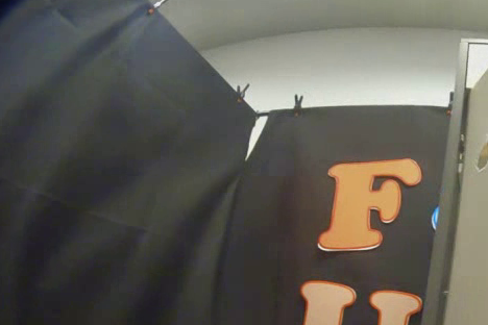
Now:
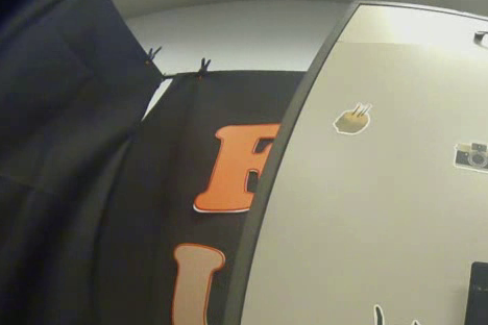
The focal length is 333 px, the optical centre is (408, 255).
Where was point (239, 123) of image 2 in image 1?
[350, 161]
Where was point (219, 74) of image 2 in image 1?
[316, 110]
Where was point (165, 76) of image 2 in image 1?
[259, 114]
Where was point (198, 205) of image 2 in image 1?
[323, 244]
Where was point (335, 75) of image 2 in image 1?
[478, 112]
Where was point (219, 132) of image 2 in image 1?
[331, 171]
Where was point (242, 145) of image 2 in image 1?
[358, 183]
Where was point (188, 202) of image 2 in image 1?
[312, 241]
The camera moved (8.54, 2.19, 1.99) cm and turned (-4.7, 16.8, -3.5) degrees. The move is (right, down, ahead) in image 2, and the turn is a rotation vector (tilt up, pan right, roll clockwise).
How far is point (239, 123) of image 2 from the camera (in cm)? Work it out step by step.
Same point in image 1: (350, 161)
Lens distortion: too large to triangulate
Depth ≈ 83.4 cm
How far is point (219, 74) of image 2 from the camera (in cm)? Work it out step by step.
Same point in image 1: (316, 110)
Lens distortion: too large to triangulate
Depth ≈ 86.6 cm
